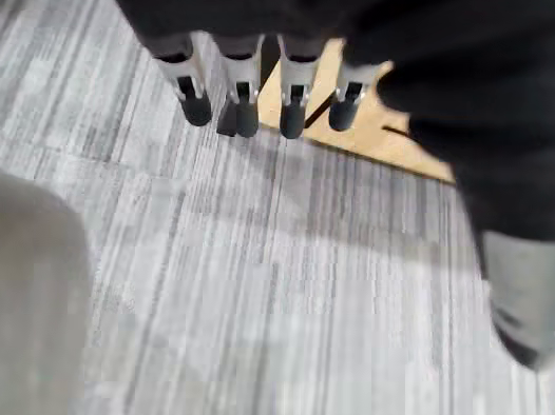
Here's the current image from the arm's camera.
[INFO] which farther the point at (423, 223) or the point at (356, 328): The point at (423, 223)
[INFO] the point at (434, 339) camera range: 58.1 cm
[INFO] d_depth(the point at (268, 145), the point at (466, 189)): 48.8 cm
[INFO] the point at (90, 375) z-depth: 40.5 cm
[INFO] viewer distance to the point at (325, 173): 59.1 cm
[INFO] the point at (423, 223) distance from the point at (268, 145): 34.7 cm
[INFO] the point at (90, 375) / the point at (466, 189) distance: 48.3 cm
